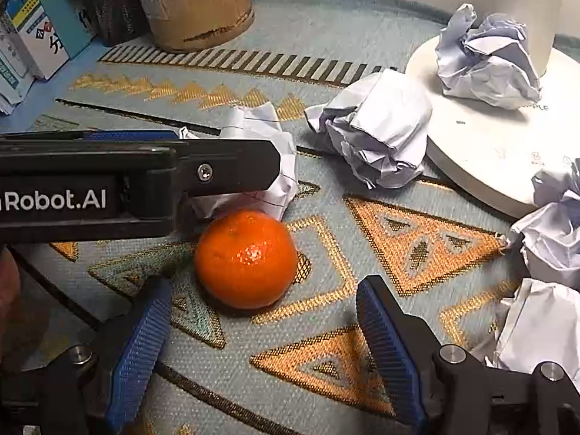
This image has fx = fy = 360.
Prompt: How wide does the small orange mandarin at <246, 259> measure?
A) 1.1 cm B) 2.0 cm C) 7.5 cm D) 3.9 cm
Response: D

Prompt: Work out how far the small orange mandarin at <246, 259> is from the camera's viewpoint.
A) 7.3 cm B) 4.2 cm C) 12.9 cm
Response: C

